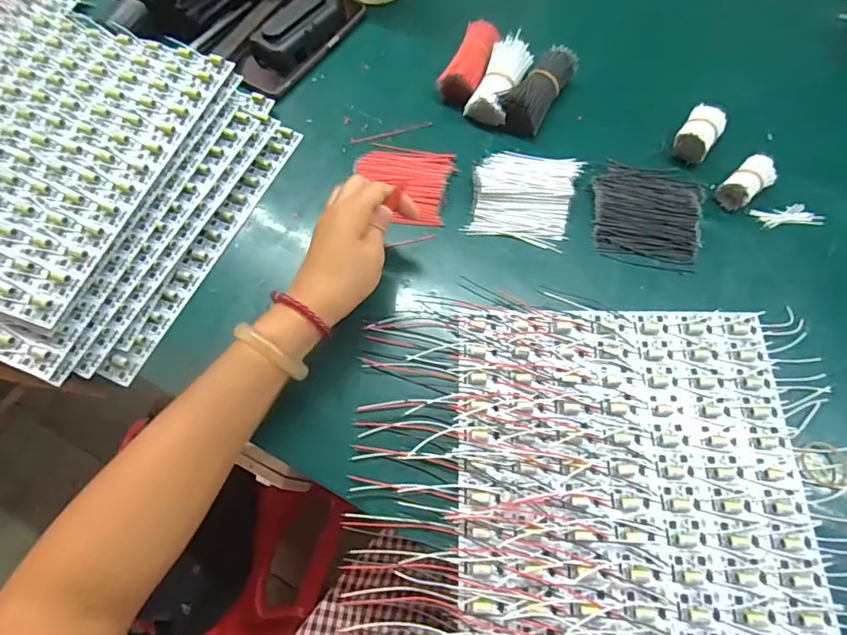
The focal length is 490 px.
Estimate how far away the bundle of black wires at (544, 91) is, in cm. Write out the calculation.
Edge pixels: (564, 45), (508, 134)
Real span: about 10.5 cm
Span in the image = sqrt((564 - 508)^2 + (134 - 45)^2) = 105 px
Distance = focal length * real span / span in the image = 490 * 10.5 / 105 = 49.0 cm
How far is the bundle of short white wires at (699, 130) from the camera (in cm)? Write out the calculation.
Edge pixels: (718, 107), (680, 161)
Real span: about 6.2 cm
Span in the image = sqrt((718 - 680)^2 + (161 - 107)^2) = 66 px
Distance = focal length * real span / span in the image = 490 * 6.2 / 66 = 46.0 cm
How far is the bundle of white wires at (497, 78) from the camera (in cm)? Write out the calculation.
Edge pixels: (521, 30), (477, 122)
Real span: about 10.3 cm
Span in the image = sqrt((521 - 477)^2 + (122 - 30)^2) = 102 px
Distance = focal length * real span / span in the image = 490 * 10.3 / 102 = 49.5 cm
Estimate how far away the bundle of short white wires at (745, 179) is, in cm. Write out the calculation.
Edge pixels: (718, 204), (774, 161)
Real span: about 6.4 cm
Span in the image = sqrt((774 - 718)^2 + (204 - 161)^2) = 71 px
Distance = focal length * real span / span in the image = 490 * 6.4 / 71 = 44.2 cm
